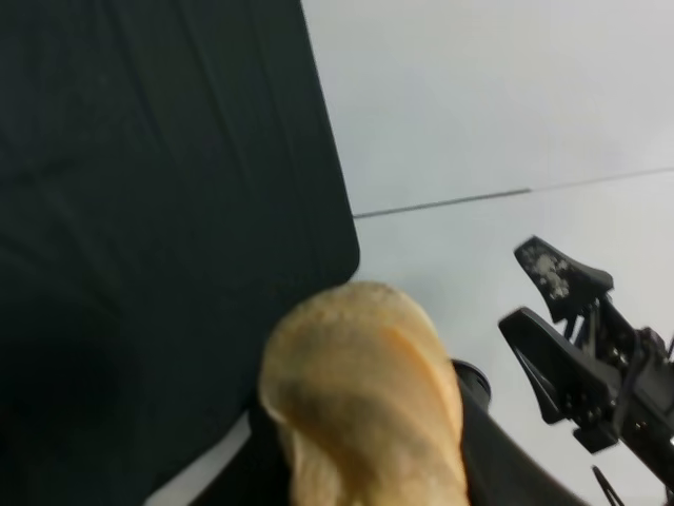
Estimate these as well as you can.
[request] How much farther into the scene does point x=184, y=132 lie than point x=74, y=119? In cm, please. Leave out the unit.
[reply] 9
[request] What's the z-distance of point x=569, y=230 from the camera? In cm, please. Leave out the unit.
[reply] 78
[request] How far is point x=153, y=37 from me, looking through this camera? In cm, please. Leave out the unit.
[reply] 44
[request] What's the depth to point x=54, y=484? In cm, please. Leave out the unit.
[reply] 33
[request] Which is farther out, point x=145, y=235 or point x=68, y=251?
[reply] point x=145, y=235
